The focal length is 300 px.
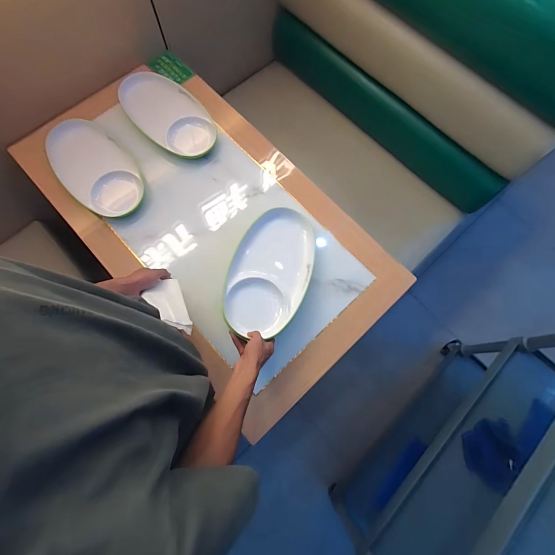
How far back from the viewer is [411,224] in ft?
4.003

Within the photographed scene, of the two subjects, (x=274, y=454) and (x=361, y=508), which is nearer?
(x=361, y=508)

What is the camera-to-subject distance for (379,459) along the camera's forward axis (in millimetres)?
1242

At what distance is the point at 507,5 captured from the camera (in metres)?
0.728

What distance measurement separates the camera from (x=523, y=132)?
2.781 ft

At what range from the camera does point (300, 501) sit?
1195 mm

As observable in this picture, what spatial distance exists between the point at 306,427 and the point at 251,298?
102.8 centimetres

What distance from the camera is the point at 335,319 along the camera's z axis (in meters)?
0.776

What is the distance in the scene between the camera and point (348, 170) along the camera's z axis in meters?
1.316

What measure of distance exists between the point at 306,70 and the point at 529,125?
88.6cm

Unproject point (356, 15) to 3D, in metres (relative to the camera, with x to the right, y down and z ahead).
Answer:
(0.264, -0.880, 1.019)

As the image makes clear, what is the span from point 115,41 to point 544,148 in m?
1.321

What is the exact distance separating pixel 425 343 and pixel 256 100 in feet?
4.656

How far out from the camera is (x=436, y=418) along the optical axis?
1218 mm

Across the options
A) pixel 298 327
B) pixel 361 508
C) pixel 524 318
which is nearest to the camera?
pixel 298 327

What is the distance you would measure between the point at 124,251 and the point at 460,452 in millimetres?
1116

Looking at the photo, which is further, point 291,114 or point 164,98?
point 291,114

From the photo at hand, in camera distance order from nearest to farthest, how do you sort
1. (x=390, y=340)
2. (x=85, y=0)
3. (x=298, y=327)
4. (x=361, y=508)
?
(x=298, y=327) < (x=85, y=0) < (x=361, y=508) < (x=390, y=340)

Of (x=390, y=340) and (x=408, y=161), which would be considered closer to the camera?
(x=408, y=161)

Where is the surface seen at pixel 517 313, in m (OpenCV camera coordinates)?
(1.430, 0.215, 1.811)

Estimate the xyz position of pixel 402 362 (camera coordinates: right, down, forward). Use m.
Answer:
(0.586, 0.401, 1.425)

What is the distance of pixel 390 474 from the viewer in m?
1.185

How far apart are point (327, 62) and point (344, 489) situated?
168.1 cm
